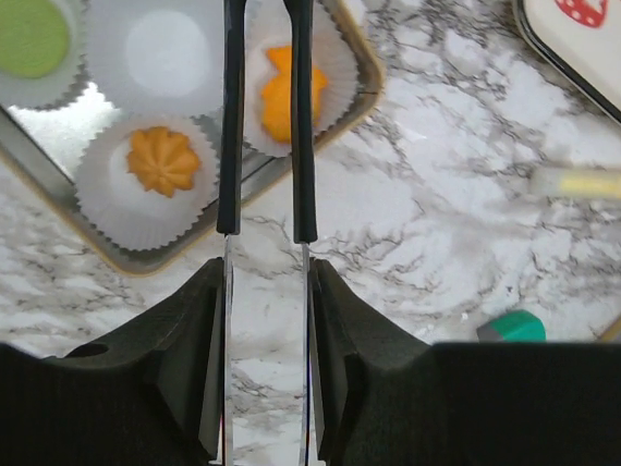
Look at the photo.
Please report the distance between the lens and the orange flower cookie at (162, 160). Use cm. 25.0 centimetres
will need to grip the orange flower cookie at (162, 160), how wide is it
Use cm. 3.9 centimetres
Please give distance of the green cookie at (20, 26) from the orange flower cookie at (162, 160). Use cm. 10.0 centimetres
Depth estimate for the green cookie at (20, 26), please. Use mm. 224 millimetres
